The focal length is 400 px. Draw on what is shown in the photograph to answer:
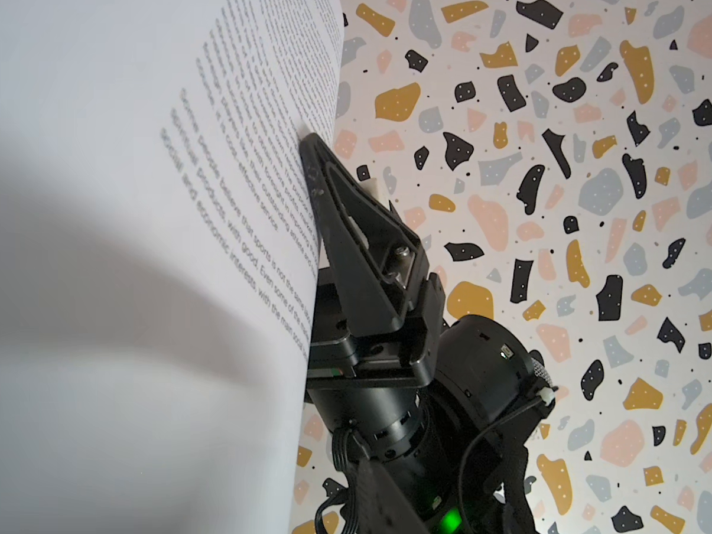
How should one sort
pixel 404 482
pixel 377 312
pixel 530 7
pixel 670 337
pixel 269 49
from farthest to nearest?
pixel 670 337 > pixel 530 7 > pixel 404 482 > pixel 377 312 > pixel 269 49

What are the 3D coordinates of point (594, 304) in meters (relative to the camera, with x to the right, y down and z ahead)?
(0.296, 0.045, 0.584)

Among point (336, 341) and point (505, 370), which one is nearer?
point (336, 341)

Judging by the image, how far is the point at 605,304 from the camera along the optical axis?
588mm

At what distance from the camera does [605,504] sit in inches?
23.52

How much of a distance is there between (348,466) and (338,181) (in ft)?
0.45

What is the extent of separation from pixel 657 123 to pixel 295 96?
601 mm

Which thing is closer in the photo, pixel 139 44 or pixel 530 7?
pixel 139 44

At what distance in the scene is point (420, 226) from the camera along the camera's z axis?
1.676 ft

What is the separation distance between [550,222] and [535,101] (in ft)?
0.47

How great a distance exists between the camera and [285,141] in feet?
0.46

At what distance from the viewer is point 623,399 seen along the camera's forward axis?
0.60 meters

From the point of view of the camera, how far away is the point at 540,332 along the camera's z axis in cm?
56.5

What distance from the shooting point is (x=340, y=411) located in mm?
197

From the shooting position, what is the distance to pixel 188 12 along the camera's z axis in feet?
0.26

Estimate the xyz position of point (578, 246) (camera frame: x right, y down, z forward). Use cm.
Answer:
(27.3, -2.5, 57.4)

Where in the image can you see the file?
(25, 199)
